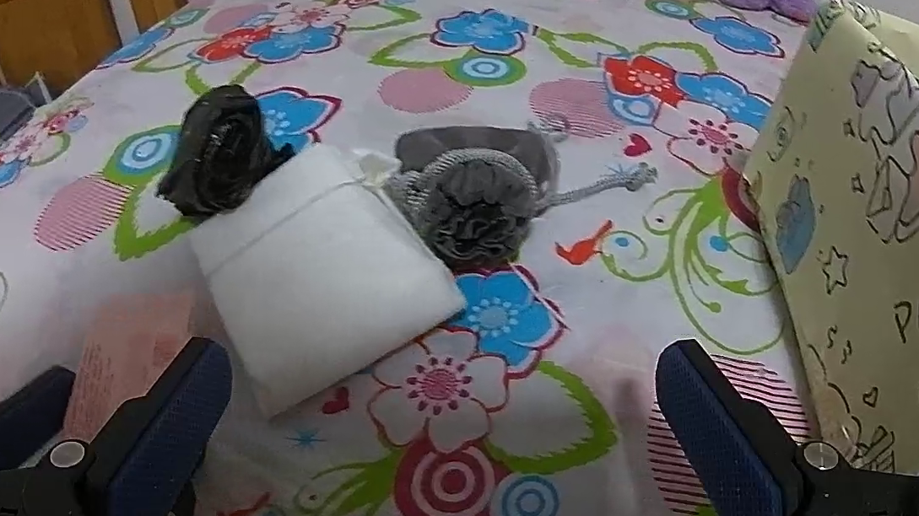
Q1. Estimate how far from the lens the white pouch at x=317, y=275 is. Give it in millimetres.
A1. Its depth is about 154 mm.

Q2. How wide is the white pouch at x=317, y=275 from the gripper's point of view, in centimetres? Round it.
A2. My estimate is 7 cm.

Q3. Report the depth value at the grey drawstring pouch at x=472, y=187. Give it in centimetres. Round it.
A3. Roughly 17 cm from the viewpoint.

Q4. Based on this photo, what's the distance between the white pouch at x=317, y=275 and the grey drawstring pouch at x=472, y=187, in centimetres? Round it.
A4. 6 cm

